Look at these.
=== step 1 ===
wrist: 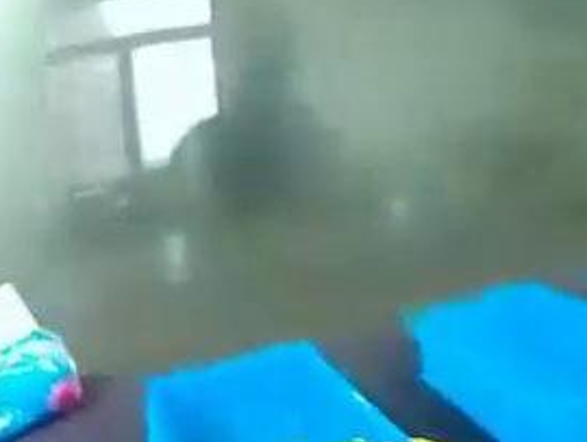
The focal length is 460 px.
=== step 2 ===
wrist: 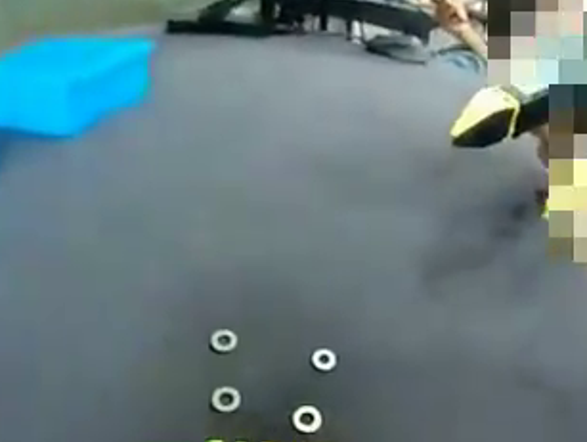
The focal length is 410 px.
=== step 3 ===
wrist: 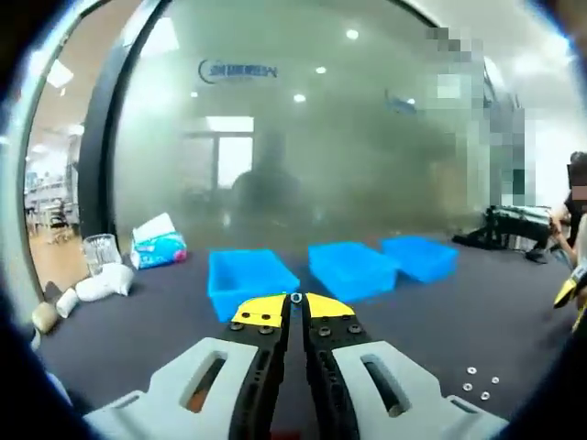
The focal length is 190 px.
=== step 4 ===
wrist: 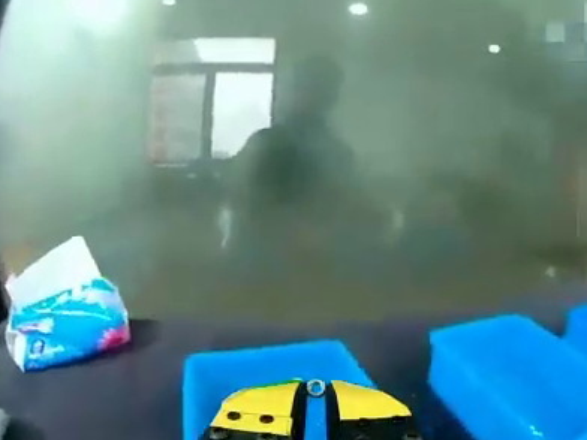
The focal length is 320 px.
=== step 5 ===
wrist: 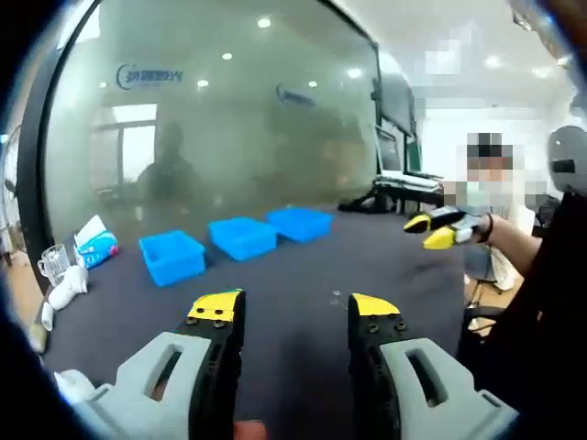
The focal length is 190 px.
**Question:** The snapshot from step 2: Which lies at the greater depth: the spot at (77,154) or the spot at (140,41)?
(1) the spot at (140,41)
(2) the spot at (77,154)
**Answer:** (1)

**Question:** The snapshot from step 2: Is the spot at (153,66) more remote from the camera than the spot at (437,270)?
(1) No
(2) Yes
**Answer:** (2)

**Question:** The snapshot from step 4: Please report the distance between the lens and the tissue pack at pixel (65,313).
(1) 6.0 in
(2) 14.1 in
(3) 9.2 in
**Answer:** (3)

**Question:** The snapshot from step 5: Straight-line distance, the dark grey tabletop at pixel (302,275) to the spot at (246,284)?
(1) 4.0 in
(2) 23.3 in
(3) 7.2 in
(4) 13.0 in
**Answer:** (1)

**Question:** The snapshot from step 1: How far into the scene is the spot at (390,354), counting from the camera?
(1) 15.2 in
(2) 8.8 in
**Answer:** (1)

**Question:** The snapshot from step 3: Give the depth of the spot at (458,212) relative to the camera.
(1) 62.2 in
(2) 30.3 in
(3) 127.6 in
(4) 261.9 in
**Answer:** (2)

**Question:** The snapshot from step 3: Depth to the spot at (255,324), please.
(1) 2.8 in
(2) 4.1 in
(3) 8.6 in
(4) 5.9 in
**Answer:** (1)

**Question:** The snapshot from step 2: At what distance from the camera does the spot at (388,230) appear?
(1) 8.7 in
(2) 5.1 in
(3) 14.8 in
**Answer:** (1)

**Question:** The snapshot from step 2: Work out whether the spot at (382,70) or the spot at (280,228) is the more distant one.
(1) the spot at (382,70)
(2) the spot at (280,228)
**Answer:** (1)

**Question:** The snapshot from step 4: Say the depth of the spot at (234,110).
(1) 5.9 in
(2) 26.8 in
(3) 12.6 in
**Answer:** (3)

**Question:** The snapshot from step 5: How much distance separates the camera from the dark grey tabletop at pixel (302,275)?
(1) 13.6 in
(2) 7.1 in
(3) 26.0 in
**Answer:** (1)

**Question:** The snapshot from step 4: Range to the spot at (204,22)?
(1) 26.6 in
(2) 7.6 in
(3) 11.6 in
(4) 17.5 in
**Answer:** (3)

